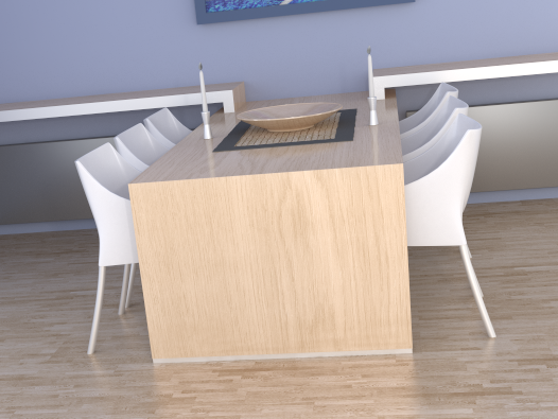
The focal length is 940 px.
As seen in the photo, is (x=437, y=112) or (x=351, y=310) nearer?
(x=351, y=310)

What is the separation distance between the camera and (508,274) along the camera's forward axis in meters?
4.34

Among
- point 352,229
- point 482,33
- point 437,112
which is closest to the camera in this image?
point 352,229

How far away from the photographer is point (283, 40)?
5617 millimetres

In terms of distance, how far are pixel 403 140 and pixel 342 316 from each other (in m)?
1.30

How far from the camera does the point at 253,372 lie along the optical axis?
3.46m

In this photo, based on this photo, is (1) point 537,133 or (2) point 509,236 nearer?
(2) point 509,236

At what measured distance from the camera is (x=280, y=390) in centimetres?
328

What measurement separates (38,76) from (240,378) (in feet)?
10.2

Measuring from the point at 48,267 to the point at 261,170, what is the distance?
7.01ft

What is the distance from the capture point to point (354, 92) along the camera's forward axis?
18.4 feet

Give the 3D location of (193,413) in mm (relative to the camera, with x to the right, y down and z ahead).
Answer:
(-291, 694, 3156)

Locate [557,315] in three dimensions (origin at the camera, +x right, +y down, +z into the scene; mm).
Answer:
(1101, 422, 3769)

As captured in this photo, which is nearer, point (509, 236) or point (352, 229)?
point (352, 229)

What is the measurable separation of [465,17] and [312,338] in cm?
266

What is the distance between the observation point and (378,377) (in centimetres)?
332

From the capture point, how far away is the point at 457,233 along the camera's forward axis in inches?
140

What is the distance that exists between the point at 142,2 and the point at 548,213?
2642 millimetres

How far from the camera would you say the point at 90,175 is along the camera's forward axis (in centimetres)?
365

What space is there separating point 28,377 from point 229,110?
2.18 meters

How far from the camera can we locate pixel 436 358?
345 centimetres

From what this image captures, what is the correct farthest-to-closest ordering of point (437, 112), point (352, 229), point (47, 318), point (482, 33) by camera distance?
point (482, 33)
point (437, 112)
point (47, 318)
point (352, 229)

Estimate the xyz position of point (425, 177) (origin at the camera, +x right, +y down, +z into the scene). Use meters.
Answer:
(0.54, -0.11, 3.52)
